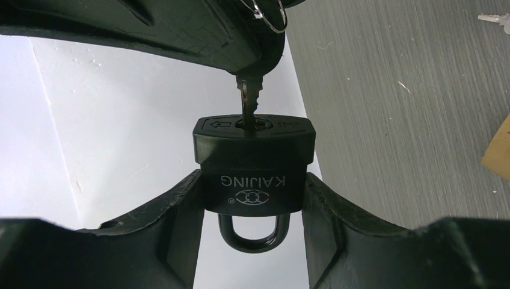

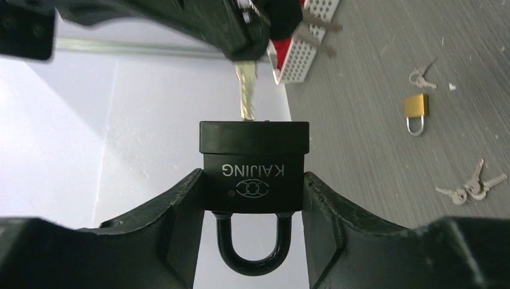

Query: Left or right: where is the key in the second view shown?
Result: right
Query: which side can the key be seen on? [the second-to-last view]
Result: right
